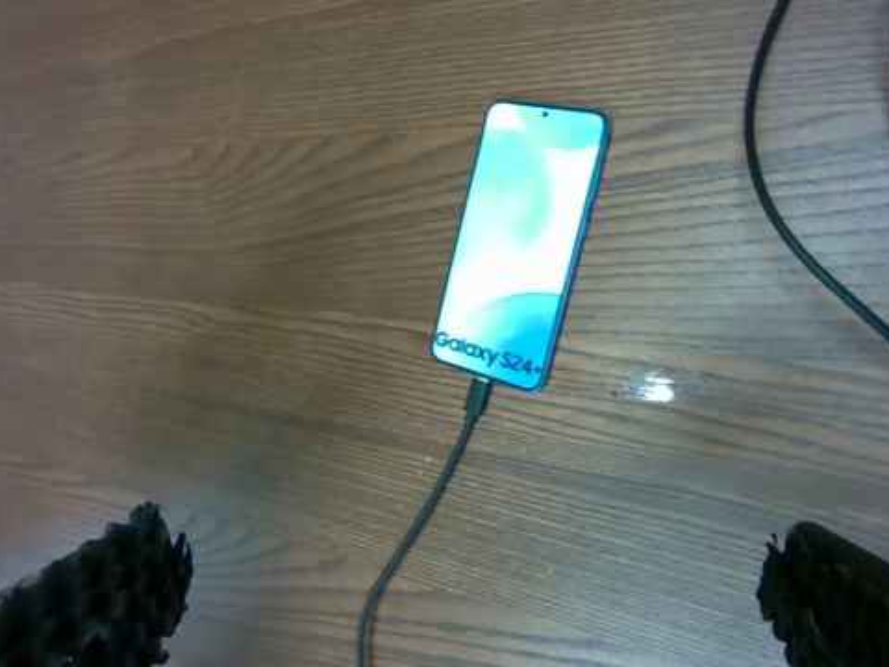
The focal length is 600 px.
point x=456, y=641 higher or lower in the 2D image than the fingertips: lower
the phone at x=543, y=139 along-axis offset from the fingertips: 27.7 cm
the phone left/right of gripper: right
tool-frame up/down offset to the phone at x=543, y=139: up: 2.9 cm
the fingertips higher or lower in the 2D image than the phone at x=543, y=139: lower
